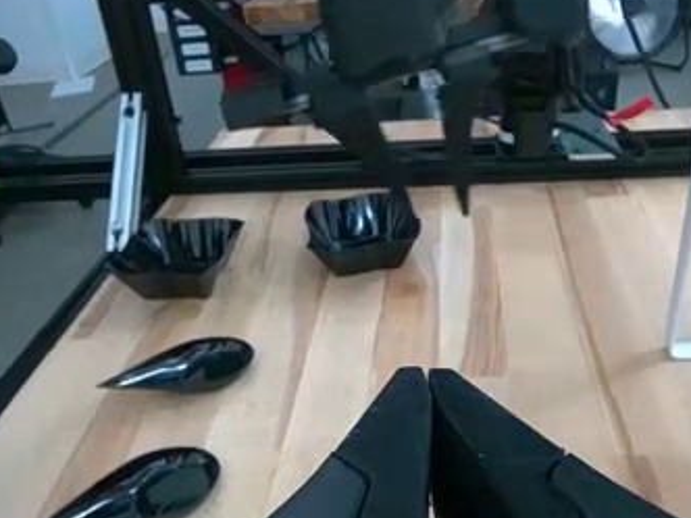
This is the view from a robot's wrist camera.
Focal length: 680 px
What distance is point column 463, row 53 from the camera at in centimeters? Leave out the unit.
33.9
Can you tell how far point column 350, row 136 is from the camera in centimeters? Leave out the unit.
35.5
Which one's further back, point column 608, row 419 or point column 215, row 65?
point column 215, row 65
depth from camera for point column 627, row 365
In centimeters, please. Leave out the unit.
40.7
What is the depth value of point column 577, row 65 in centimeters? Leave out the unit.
60.0
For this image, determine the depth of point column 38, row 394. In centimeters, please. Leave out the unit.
44.5
